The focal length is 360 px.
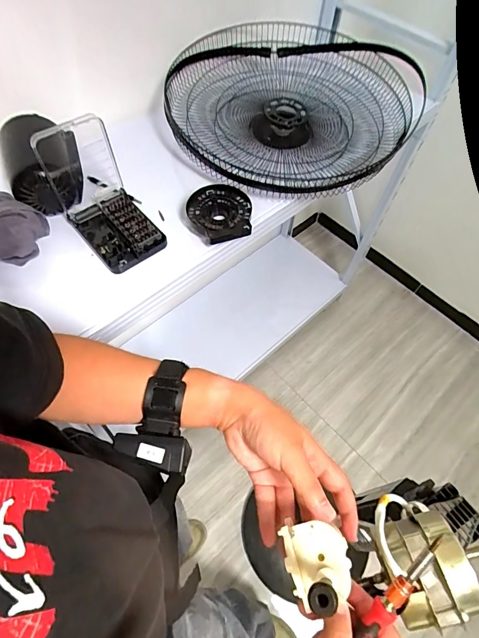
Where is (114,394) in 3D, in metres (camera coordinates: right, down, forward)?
(-0.118, 0.072, 0.342)

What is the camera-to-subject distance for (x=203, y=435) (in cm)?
136.6

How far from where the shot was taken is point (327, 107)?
0.83 metres

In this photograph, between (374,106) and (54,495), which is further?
(374,106)

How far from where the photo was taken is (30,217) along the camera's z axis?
2.012 ft

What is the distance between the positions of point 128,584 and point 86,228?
1.832 feet

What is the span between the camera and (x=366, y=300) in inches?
69.31

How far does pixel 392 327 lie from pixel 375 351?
167mm

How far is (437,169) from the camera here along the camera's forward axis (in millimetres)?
1335

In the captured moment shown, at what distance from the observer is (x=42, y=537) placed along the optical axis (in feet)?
0.79

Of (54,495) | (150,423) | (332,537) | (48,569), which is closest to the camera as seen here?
(48,569)

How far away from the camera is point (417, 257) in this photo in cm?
176.7

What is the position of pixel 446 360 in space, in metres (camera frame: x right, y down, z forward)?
(0.914, 0.181, 1.597)

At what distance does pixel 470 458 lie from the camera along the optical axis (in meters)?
1.40

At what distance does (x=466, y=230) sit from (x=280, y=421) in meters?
1.82

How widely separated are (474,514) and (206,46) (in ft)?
3.62

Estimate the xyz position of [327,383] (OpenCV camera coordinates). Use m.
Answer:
(0.374, 0.271, 1.531)

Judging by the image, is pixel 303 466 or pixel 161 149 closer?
pixel 303 466

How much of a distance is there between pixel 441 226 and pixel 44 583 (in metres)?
1.86

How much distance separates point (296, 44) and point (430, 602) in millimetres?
1159

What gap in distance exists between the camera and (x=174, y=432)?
347 millimetres

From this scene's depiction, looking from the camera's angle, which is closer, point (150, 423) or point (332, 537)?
point (332, 537)

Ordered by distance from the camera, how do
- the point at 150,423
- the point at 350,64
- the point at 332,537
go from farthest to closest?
the point at 350,64, the point at 150,423, the point at 332,537
